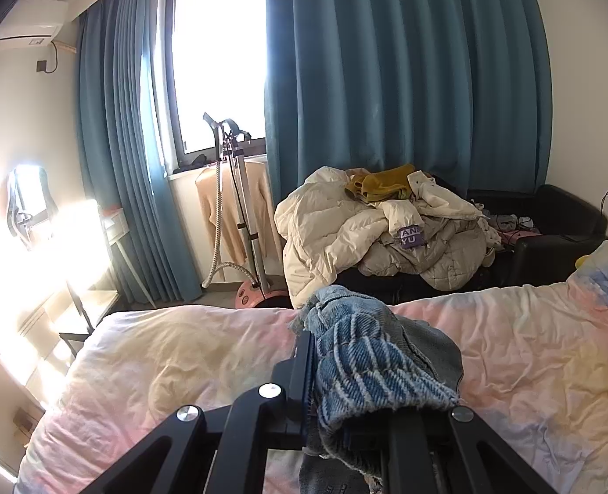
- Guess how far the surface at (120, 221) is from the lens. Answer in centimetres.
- About 139 centimetres from the camera.
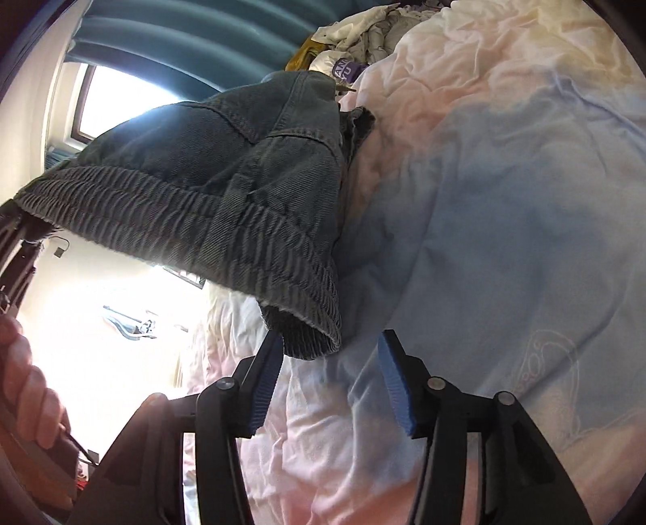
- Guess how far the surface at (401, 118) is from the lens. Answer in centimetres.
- About 22 centimetres from the camera.
